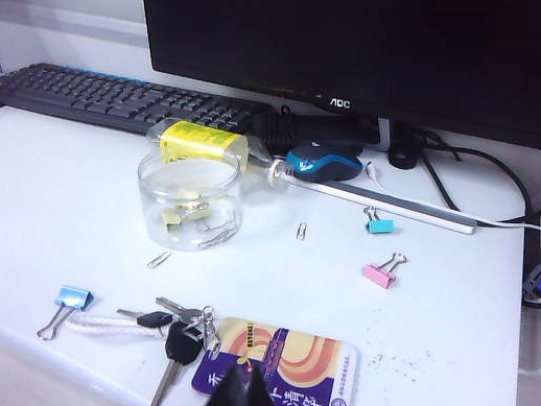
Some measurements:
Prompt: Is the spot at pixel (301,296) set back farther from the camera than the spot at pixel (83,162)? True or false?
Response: false

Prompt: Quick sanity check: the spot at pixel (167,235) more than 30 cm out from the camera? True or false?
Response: true

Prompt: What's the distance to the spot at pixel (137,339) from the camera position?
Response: 37.8 cm

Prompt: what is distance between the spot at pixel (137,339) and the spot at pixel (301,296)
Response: 13.7 cm

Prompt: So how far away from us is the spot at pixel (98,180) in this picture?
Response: 56.9 cm

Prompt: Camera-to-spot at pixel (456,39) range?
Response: 44.4 cm

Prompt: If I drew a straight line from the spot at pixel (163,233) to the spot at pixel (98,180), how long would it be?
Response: 15.7 cm

